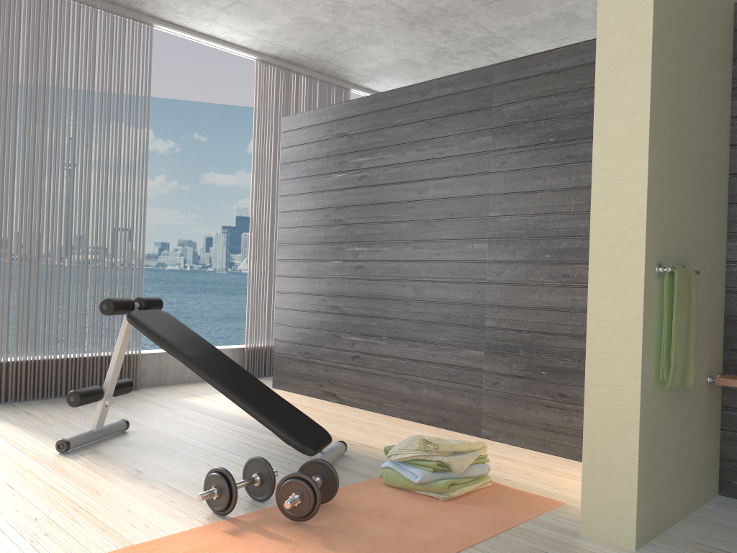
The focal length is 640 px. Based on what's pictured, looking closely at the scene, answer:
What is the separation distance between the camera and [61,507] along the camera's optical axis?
235cm

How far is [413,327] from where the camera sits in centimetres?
403

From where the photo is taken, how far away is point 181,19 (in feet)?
15.5

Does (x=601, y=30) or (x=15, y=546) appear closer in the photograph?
(x=15, y=546)

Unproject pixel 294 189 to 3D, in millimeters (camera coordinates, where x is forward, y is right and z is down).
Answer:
(4922, -569, -674)

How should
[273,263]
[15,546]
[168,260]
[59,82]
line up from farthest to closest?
[168,260] > [273,263] > [59,82] > [15,546]

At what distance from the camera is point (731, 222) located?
2.77 metres

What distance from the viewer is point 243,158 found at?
33.7 m

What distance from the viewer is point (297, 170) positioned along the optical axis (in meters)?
4.90

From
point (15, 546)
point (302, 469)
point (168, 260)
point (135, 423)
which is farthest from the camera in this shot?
point (168, 260)

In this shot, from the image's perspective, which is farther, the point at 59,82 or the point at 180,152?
the point at 180,152

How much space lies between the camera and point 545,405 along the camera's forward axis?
3370 mm

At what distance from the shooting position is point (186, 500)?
2474 millimetres

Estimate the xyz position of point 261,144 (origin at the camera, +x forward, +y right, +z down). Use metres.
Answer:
(5.53, -0.93, -1.14)

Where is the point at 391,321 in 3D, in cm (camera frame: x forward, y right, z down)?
(417, 15, 29)

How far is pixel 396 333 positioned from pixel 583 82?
6.09 ft

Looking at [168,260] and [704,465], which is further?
[168,260]

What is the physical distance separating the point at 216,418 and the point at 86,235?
1650 mm

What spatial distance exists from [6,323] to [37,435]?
1.08m

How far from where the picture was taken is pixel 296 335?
4.85 meters

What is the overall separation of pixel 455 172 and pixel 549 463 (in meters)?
1.73

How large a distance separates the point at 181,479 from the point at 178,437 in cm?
73

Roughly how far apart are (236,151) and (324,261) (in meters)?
30.4
